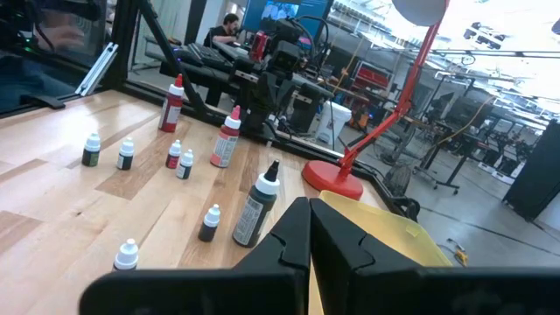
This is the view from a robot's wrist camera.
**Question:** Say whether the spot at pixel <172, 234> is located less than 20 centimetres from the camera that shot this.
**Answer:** no

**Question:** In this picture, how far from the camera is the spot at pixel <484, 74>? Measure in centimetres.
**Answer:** 433 centimetres

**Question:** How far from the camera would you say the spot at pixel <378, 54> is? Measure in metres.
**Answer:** 4.32 metres

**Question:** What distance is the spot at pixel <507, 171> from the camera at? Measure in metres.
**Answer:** 4.36 metres

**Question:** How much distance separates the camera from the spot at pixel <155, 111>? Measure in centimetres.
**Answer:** 67 centimetres

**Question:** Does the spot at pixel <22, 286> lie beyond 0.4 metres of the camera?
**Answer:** no

